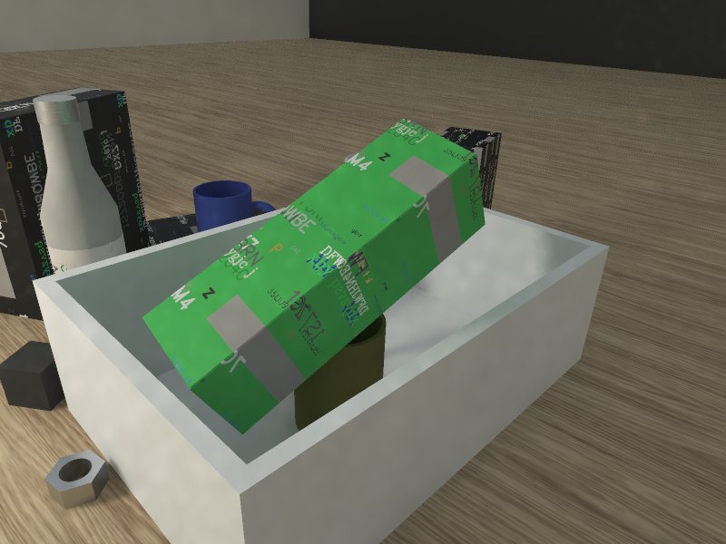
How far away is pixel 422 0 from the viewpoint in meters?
3.468

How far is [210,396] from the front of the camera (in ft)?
1.005

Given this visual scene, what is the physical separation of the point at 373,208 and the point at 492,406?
17.8 centimetres

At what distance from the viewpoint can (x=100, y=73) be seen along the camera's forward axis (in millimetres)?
2154

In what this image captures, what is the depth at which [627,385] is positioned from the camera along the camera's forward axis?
0.493m

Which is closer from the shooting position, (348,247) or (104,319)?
(348,247)

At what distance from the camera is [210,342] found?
308 mm

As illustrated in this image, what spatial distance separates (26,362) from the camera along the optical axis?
1.434 ft

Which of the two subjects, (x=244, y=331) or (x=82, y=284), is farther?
(x=82, y=284)

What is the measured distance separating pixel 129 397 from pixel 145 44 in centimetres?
347.7

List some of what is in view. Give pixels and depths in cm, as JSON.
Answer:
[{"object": "block", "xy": [32, 377], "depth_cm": 42.9}]

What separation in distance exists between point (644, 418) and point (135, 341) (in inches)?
16.95

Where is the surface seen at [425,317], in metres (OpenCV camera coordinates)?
(0.067, 0.049, 0.582)

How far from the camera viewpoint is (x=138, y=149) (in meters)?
1.167

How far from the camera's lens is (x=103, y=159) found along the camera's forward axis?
60.0 cm

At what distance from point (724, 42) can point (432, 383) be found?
2991 millimetres

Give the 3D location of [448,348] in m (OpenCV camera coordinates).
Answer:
(0.052, 0.046, 0.329)

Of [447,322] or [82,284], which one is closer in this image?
[82,284]
